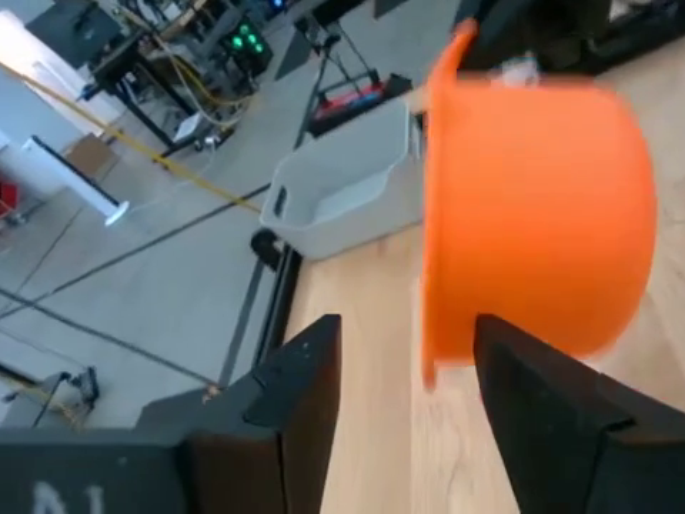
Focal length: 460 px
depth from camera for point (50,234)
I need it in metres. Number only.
5.32
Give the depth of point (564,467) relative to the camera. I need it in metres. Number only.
0.07
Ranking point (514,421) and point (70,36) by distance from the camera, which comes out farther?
point (70,36)
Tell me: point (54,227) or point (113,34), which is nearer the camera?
point (113,34)
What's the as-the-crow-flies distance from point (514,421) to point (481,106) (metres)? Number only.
0.07
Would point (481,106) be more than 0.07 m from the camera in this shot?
yes
